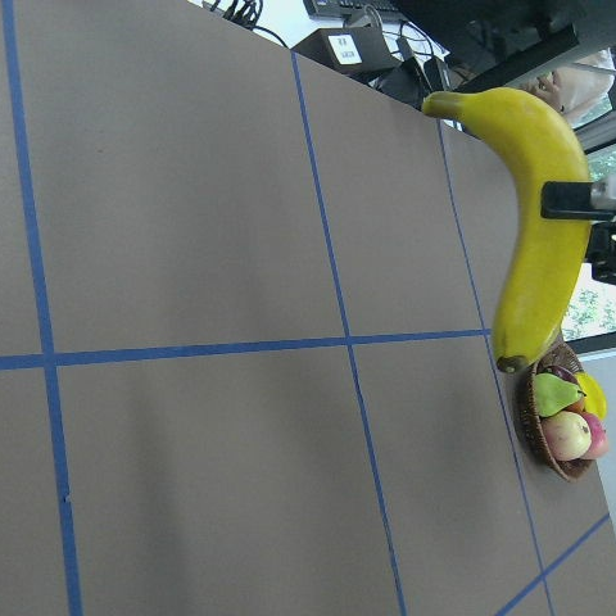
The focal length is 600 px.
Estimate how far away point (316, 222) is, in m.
0.74
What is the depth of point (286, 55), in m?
0.79
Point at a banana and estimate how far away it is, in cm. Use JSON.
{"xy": [528, 134], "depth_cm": 39.4}
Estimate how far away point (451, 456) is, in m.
0.84
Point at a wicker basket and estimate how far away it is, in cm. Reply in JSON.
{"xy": [560, 356], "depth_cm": 114.2}
